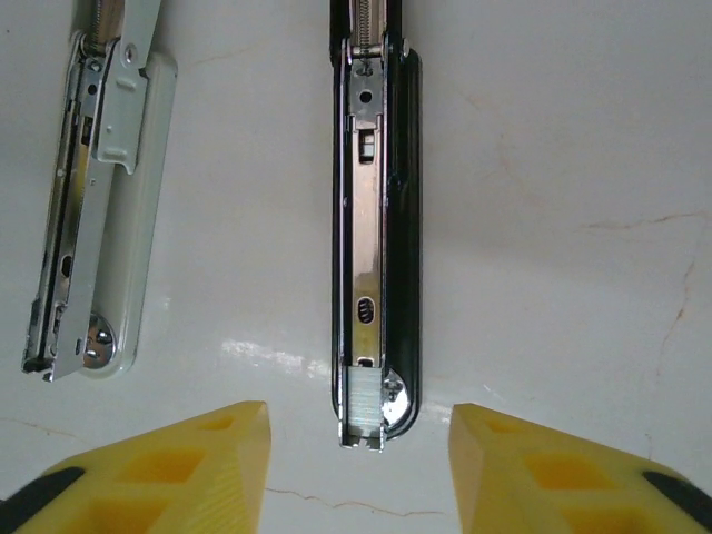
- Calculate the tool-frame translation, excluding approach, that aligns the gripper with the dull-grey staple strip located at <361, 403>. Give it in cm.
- right: 0.1 centimetres, down: 4.1 centimetres
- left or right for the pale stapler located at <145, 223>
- left
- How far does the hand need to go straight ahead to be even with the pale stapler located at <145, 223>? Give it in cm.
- 11.5 centimetres
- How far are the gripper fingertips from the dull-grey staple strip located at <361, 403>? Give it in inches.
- 2.5 inches
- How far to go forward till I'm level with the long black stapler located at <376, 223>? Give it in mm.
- 68 millimetres
